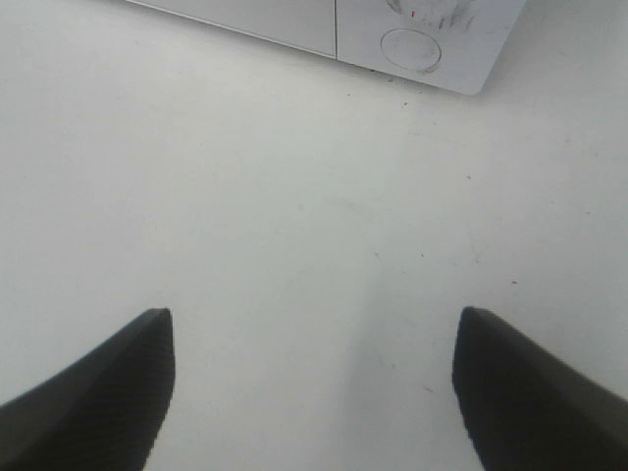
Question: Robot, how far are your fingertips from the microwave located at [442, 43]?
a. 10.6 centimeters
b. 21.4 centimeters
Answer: b.

